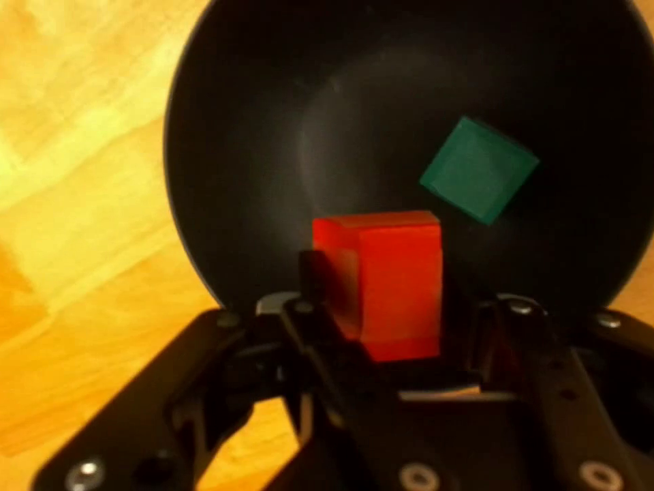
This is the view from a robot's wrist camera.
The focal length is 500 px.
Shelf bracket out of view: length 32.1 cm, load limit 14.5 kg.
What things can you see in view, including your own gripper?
Red block, green block, black bowl, wooden surface, gripper
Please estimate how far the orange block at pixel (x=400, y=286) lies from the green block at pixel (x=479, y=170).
I get 3.3 inches.
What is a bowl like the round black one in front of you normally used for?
It is normally used for holding food or other small items.
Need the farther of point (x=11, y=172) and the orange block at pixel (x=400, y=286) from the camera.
Point (x=11, y=172) is deeper.
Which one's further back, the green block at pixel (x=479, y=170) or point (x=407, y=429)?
The green block at pixel (x=479, y=170) is further.
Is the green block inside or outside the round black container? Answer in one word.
Inside
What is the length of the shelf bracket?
32.1 cm
